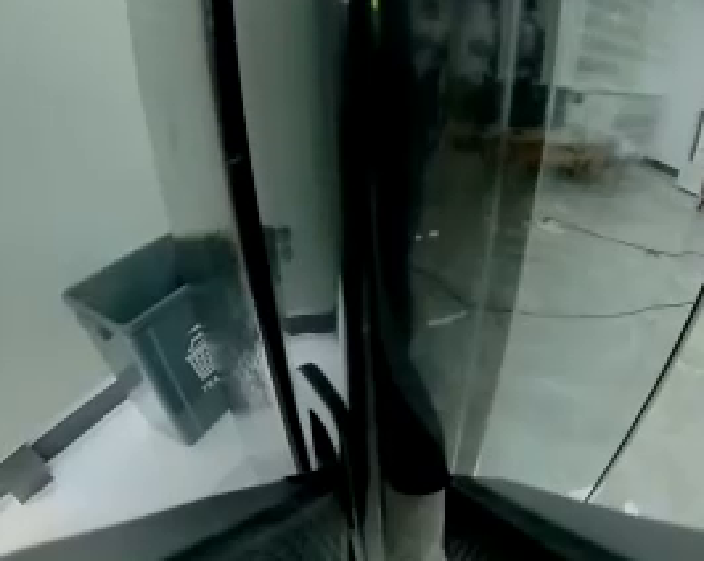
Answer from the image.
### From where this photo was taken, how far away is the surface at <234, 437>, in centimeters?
Approx. 67.4 cm

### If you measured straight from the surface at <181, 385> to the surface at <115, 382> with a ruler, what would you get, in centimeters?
Approx. 23.9 cm

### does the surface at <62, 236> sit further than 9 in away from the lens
Yes

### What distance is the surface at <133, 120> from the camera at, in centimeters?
Approx. 58.5 cm

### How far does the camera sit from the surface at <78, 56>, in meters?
Approx. 0.466 m

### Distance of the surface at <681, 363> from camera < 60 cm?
No

